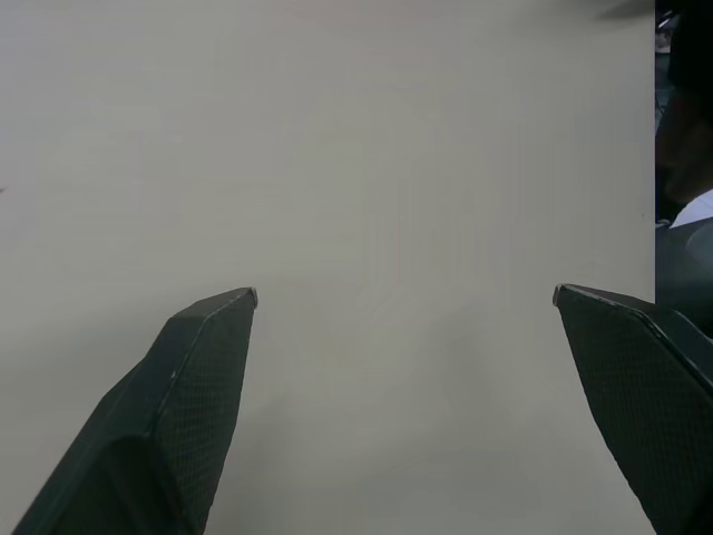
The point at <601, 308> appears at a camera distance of 79 millimeters.
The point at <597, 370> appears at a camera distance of 86 millimeters.
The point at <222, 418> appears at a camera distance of 78 millimeters.
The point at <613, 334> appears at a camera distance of 77 millimeters.
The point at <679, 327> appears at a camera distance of 68 millimeters.
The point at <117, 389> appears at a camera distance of 62 millimeters.
